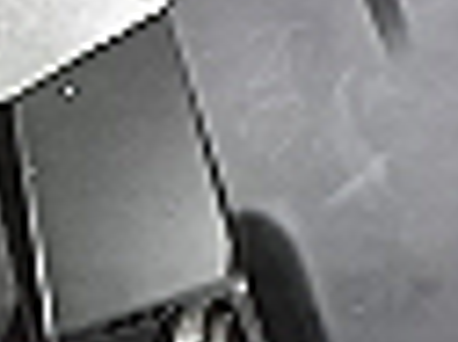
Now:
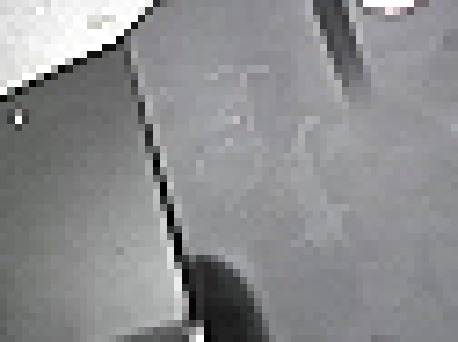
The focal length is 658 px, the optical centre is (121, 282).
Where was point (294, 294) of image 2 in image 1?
[336, 244]
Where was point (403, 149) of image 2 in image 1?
[443, 94]
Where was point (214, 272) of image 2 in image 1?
[257, 228]
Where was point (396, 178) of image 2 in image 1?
[436, 123]
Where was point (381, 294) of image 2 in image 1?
[423, 240]
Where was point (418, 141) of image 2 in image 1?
out of view
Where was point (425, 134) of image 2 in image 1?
out of view
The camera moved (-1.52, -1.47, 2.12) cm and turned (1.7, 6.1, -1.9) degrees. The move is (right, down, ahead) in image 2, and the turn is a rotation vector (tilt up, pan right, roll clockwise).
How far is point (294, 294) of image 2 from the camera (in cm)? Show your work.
Same point in image 1: (336, 244)
Lens distortion: small
With the camera's turn undone = (336, 244) rotated by (-1.7, -6.1, 1.9) degrees = (261, 270)
Disparity in x = 261 - 294 = -33 px
Pixels from centre = 261 - 121 = 140 px
Depth = (focal length * move right - pixels from centre * move ahead) / disparity = (658 * (-1.52) - 140 * 2.12) / (-33) = (-1000.16 - 296.8) / (-33) = -1296.96 / (-33) = 39.3 cm
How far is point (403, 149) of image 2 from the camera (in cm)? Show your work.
Same point in image 1: (443, 94)
Lens distortion: small
With the camera's turn undone = (443, 94) rotated by (-1.7, -6.1, 1.9) degrees = (363, 132)
Disparity in x = 363 - 403 = -40 px
Pixels from centre = 363 - 121 = 242 px
Depth = (focal length * move right - pixels from centre * move ahead) / disparity = (658 * (-1.52) - 242 * 2.12) / (-40) = (-1000.16 - 513.04) / (-40) = -1513.2 / (-40) = 37.8 cm
